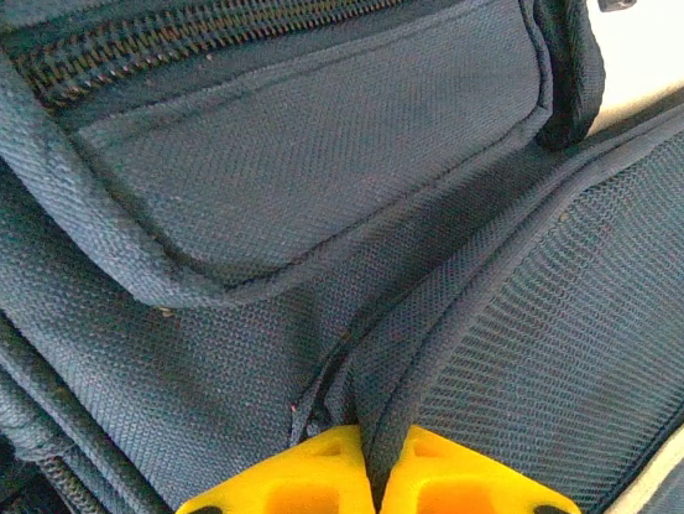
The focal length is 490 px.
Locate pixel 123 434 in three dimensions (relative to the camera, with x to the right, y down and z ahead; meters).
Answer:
(-0.042, 0.034, 0.092)

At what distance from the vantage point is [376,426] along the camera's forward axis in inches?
3.12

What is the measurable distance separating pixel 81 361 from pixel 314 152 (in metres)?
0.057

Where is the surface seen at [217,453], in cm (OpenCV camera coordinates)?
(-2.5, 3.9, 9.6)

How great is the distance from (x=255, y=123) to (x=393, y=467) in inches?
2.51

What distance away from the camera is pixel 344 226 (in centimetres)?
9.6

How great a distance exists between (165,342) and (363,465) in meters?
0.043

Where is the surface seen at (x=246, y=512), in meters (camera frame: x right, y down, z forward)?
(-0.012, 0.033, 0.062)

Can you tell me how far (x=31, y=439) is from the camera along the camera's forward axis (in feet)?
0.298

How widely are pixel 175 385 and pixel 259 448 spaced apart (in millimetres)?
23

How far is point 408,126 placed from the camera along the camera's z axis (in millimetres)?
107

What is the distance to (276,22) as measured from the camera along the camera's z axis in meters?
0.098

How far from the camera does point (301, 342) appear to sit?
4.02 inches

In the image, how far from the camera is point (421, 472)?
7.1 cm

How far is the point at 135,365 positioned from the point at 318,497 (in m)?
0.042

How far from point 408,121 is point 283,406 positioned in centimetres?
6.7

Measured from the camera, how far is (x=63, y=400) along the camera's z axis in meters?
0.090

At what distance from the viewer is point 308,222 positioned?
92 millimetres
